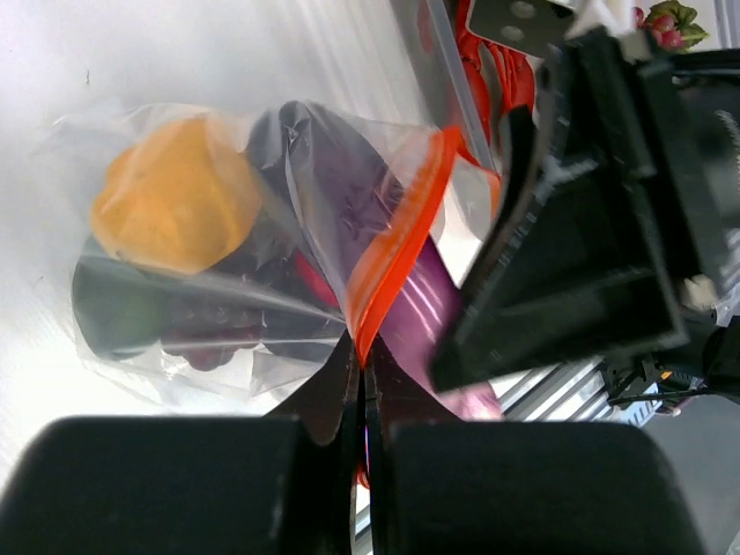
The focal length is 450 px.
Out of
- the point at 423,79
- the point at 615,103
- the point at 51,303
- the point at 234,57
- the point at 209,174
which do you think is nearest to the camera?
the point at 615,103

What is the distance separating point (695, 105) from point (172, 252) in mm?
259

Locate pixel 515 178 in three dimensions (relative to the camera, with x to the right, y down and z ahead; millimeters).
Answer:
(61, -44, 190)

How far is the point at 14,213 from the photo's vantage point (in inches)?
10.87

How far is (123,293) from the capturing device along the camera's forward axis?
0.295 metres

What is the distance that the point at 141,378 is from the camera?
0.318 meters

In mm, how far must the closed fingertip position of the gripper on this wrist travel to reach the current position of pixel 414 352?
23

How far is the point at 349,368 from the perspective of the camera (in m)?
0.108

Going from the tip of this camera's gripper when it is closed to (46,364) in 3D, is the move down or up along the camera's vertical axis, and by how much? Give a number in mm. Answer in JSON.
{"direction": "down", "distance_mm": 35}

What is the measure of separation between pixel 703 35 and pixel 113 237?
0.514 metres

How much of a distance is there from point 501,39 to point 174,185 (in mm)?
193

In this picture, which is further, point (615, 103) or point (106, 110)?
point (106, 110)

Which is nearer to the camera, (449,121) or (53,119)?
(53,119)

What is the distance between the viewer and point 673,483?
1.25 inches

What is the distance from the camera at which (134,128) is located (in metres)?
0.295

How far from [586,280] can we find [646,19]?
39.0cm

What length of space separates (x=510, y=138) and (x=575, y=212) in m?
0.058

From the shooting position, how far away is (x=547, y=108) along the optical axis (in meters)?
0.146

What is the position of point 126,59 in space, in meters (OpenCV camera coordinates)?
(-0.160, -0.145, 0.291)

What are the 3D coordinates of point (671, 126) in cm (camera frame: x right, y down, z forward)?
(9.3, -4.8, 13.9)

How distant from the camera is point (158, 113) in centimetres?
29.9

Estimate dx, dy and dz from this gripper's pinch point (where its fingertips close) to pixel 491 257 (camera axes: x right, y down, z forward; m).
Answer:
(0.044, -0.028, 0.009)

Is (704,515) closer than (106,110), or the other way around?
(106,110)

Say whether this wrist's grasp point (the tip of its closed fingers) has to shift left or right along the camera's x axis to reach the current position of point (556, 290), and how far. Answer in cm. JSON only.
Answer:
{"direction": "right", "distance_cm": 6.5}

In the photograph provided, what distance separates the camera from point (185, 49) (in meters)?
0.304

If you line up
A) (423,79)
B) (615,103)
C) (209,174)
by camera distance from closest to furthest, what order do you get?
(615,103), (209,174), (423,79)

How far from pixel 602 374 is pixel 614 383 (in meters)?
0.018
